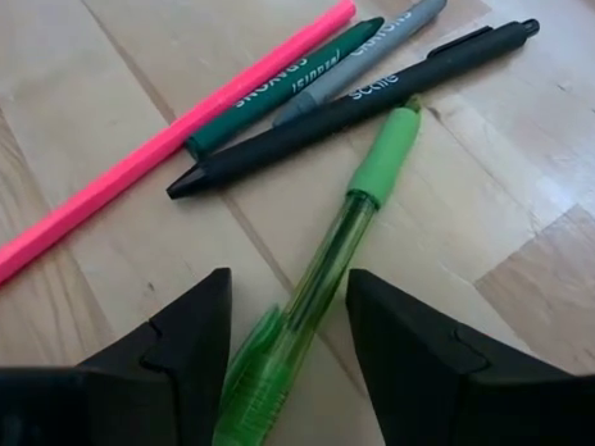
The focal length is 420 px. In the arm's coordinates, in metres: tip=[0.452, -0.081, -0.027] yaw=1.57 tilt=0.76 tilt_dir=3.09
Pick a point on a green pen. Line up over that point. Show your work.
Green pen: at (336, 262)
Going straight down, the gripper lands at: (293, 292)
Error right in the picture ~ 0.012 m
Error up in the picture ~ 0.008 m
Picture right, in the arm's axes = (cos(yaw), sin(yaw)) = (cos(1.57), sin(1.57)) = (0.001, 1.000)
Picture up, in the arm's axes = (-sin(yaw), cos(yaw)) = (-1.000, 0.001)
Move = error right * picture right + error up * picture up = 0.012 * (0.001, 1.000) + 0.008 * (-1.000, 0.001) = (-0.008, 0.012) m
Goal = tip + move = (0.452, -0.081) + (-0.008, 0.012) = (0.444, -0.069) m
Length of the move = sqrt((-0.008)**2 + 0.012**2) = 0.014 m
Lined up before moving (within 0.02 m)? 0.014 < 0.02, so yes
